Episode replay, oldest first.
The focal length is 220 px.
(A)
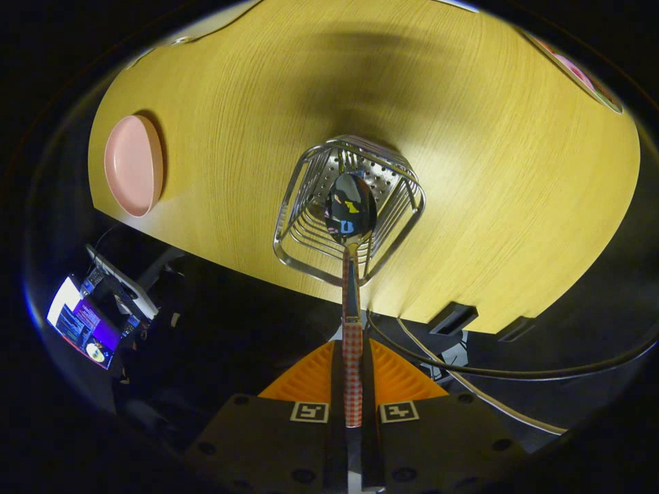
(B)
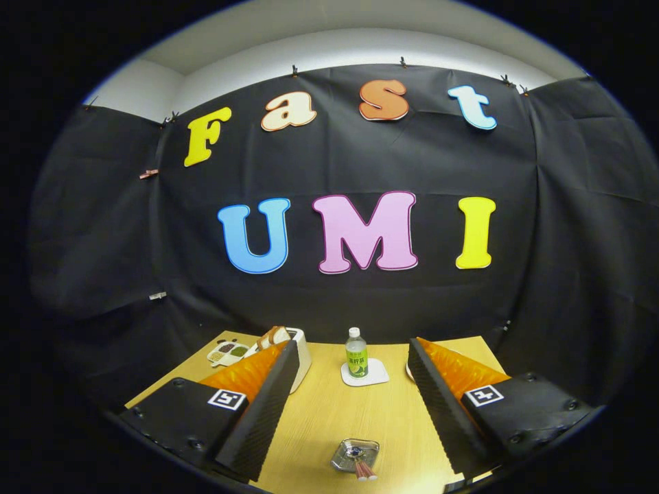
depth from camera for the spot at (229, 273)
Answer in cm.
96.2 cm
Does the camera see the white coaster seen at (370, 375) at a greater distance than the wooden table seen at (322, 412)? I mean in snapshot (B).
yes
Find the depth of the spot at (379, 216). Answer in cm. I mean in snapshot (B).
79.8 cm
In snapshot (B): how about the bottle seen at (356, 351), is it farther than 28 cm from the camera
yes
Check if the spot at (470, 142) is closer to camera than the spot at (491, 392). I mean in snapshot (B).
no
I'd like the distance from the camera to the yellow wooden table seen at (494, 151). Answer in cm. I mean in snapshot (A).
14.8 cm
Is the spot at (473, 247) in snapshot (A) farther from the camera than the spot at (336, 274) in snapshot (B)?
no
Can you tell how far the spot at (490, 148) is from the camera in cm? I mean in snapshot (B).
70.0 cm
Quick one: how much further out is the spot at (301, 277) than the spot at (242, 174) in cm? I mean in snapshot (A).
8.8 cm
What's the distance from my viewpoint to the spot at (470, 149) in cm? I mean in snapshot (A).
15.6 cm
